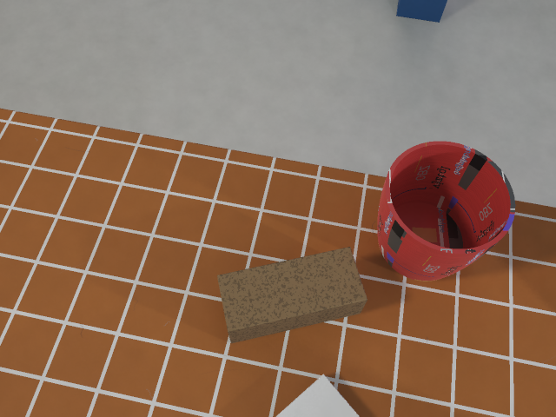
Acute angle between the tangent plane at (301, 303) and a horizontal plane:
0 degrees
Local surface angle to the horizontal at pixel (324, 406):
0 degrees
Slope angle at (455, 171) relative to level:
85 degrees
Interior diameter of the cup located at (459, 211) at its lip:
79mm
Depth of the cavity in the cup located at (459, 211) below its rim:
70mm
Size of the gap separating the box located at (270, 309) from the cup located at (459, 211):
25mm
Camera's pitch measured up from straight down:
28 degrees
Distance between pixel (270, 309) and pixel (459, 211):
169mm
